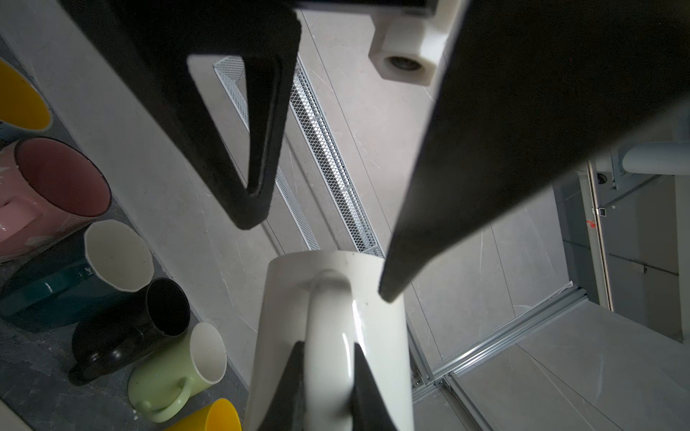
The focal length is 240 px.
the spot at pixel (89, 181) z-depth:
11 inches
farthest of the spot at pixel (62, 269) and the spot at pixel (399, 348):
the spot at pixel (62, 269)
lens-to-spot at pixel (266, 17) distance:
3 inches
distance from camera to the spot at pixel (53, 333):
11 inches
sensor-to-spot at pixel (137, 212) distance:
20 inches
camera depth of the spot at pixel (145, 398):
12 inches
real distance the spot at pixel (137, 212) to the spot at pixel (266, 17):
22 inches
